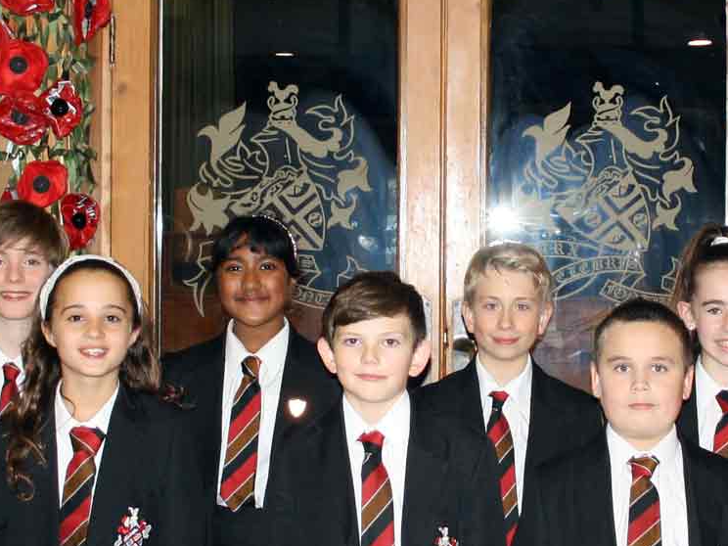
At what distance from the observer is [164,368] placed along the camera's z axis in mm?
2878

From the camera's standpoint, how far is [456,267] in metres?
3.48

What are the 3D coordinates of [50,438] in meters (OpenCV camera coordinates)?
(-0.55, 0.29, 2.46)

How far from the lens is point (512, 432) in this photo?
264 cm

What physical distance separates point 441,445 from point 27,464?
715 millimetres

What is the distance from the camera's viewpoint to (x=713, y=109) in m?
3.48

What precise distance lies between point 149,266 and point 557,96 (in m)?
1.10

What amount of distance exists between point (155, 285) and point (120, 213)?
7.7 inches

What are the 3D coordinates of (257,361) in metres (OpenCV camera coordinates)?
(-0.21, 0.18, 2.78)

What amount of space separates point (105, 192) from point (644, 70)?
138 centimetres

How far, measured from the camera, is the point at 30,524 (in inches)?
95.0

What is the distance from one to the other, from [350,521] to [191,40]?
1613mm

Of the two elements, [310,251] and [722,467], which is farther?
[310,251]

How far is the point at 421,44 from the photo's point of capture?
138 inches

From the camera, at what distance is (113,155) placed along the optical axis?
3.53 meters

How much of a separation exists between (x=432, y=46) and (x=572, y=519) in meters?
1.55

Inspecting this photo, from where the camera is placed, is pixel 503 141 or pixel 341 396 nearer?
pixel 341 396

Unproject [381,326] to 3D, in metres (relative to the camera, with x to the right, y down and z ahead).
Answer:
(0.03, 0.09, 2.38)

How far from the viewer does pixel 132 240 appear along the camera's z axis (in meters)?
3.51

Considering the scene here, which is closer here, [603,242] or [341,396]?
[341,396]

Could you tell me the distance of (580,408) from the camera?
8.78ft
